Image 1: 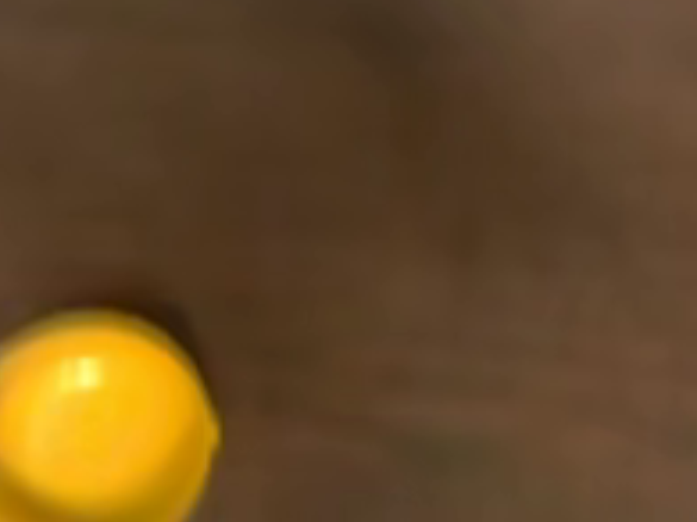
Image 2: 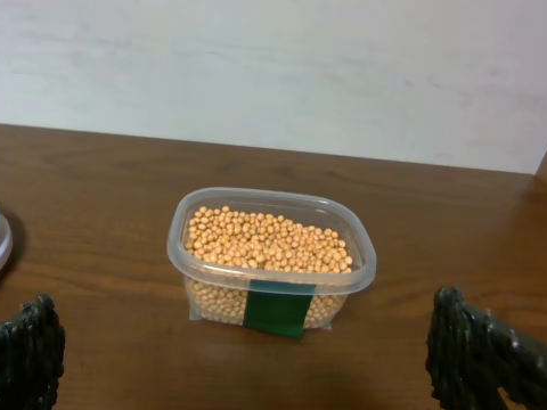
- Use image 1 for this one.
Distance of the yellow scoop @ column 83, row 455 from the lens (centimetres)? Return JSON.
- {"estimate_cm": 35.4}
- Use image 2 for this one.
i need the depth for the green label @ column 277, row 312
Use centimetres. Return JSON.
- {"estimate_cm": 28.0}
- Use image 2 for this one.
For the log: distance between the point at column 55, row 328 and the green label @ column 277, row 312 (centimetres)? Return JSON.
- {"estimate_cm": 20.6}
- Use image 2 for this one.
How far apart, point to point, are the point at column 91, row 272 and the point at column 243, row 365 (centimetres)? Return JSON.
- {"estimate_cm": 16.2}
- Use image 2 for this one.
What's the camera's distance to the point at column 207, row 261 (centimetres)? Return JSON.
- {"estimate_cm": 25.7}
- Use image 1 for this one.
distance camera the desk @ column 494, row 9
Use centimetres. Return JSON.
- {"estimate_cm": 41.2}
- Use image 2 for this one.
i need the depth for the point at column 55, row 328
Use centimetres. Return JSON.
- {"estimate_cm": 8.9}
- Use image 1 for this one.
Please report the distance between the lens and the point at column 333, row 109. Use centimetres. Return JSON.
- {"estimate_cm": 39.6}
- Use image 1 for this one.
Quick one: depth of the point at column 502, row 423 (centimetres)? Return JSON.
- {"estimate_cm": 36.5}
